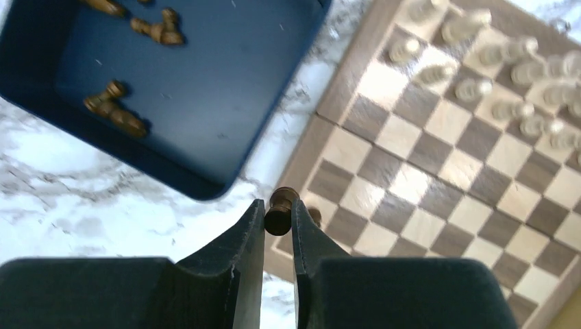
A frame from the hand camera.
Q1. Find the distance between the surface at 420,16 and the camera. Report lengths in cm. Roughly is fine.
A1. 22

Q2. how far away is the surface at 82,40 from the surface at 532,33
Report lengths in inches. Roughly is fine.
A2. 14

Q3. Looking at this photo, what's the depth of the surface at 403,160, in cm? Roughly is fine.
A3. 25

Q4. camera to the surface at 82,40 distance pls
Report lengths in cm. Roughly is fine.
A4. 25

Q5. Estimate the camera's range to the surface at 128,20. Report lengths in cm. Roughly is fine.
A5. 25

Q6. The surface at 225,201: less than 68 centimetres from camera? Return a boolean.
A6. true

